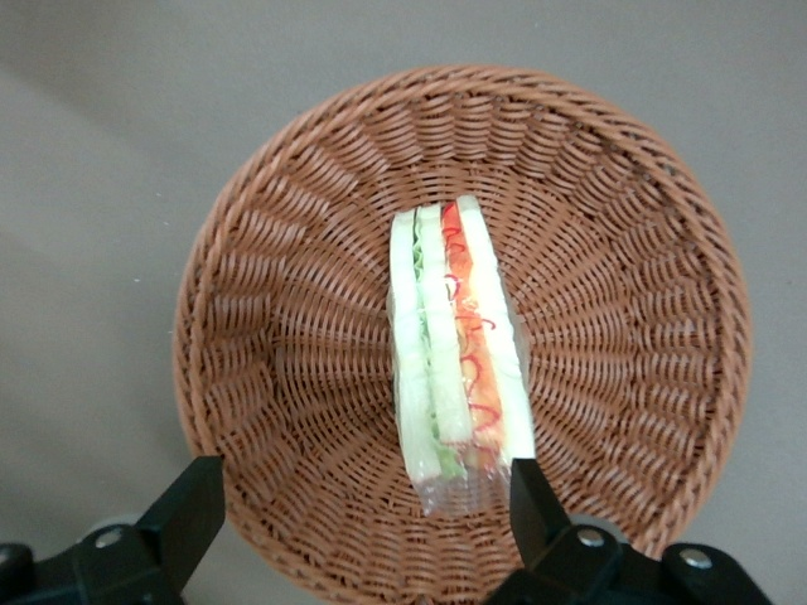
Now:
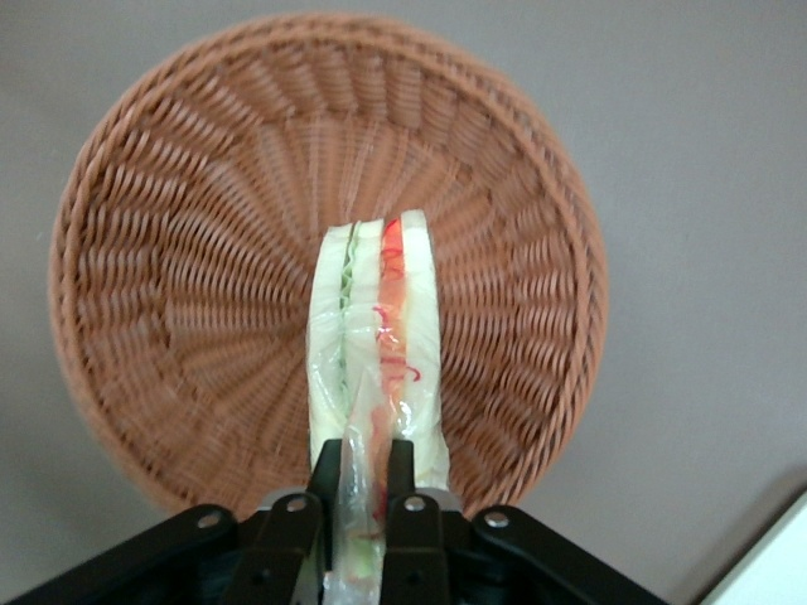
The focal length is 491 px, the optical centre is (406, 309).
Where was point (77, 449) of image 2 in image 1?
hidden
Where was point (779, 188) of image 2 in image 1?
out of view
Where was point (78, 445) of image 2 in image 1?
hidden
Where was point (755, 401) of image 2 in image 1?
out of view
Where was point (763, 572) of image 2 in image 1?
out of view
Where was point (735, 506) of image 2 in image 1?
out of view
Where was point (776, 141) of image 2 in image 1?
out of view
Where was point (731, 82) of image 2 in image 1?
out of view
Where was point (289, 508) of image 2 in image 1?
on the gripper
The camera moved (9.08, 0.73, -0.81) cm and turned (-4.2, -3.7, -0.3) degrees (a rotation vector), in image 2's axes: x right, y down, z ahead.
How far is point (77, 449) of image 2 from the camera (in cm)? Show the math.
Same point in image 1: hidden, so can't triangulate
Estimated depth ≈ 33.3 cm
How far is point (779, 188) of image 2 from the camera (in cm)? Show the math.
Same point in image 1: out of view, so can't triangulate
Estimated depth ≈ 29.3 cm
